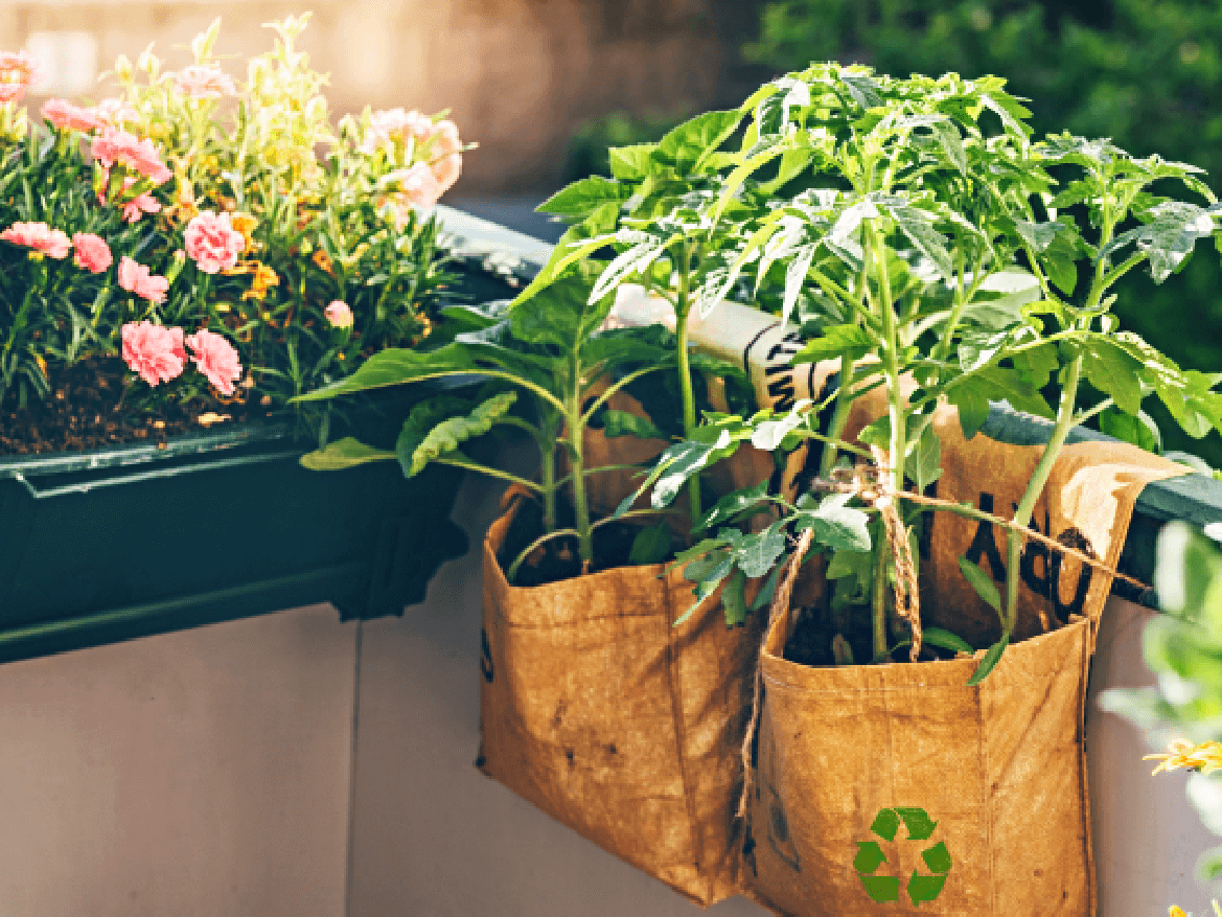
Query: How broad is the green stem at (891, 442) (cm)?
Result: I'd estimate 0.7 centimetres.
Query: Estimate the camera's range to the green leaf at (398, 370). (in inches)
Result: Estimated at 50.9 inches.
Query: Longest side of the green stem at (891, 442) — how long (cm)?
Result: Probably 23.3 centimetres.
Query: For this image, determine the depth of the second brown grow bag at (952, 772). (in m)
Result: Somewhere near 1.180 metres.
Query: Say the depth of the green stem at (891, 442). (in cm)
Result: The green stem at (891, 442) sits about 119.9 centimetres away.
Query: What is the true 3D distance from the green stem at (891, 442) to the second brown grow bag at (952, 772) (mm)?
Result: Looks like 182 millimetres.
